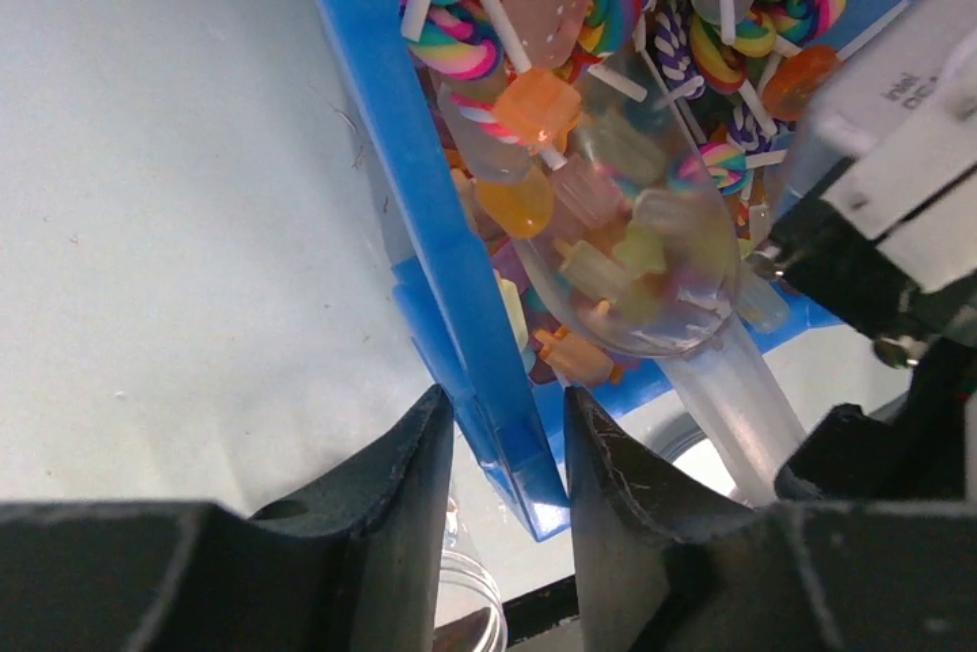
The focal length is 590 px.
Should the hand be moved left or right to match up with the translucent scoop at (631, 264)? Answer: right
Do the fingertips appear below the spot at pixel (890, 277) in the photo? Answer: yes
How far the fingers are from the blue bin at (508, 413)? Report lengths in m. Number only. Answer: 0.028
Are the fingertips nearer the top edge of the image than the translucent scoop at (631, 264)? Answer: no
